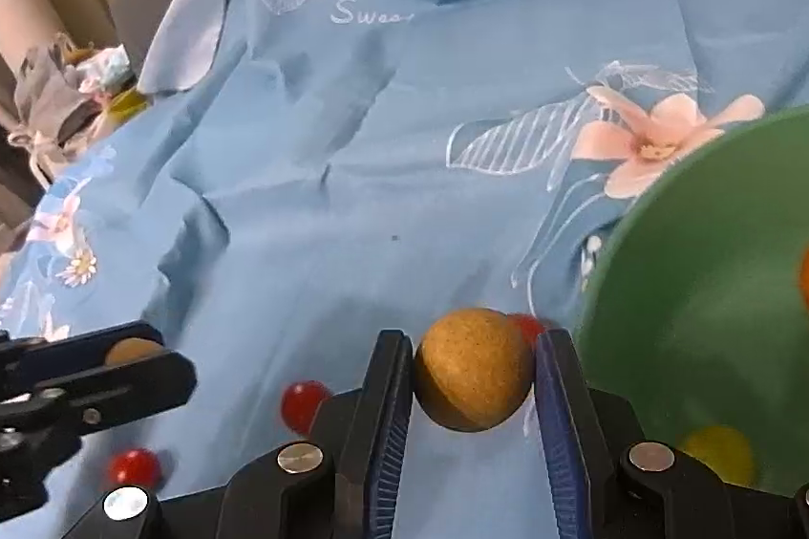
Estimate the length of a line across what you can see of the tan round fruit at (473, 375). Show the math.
True span ≈ 2.5 cm
Opposite edges: (473, 309), (473, 431)
Apparent span = 431 − 309 = 122 px
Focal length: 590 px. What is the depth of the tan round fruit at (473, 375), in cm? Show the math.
Distance = focal length × true span ÷ apparent span = 590 × 2.5 ÷ 122 = 12.1 cm
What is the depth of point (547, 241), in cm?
28.0
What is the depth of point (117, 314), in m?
0.372
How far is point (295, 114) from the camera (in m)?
0.429
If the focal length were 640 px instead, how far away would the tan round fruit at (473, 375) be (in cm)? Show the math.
Distance = focal length × true span ÷ apparent span = 640 × 2.5 ÷ 122 = 13.1 cm
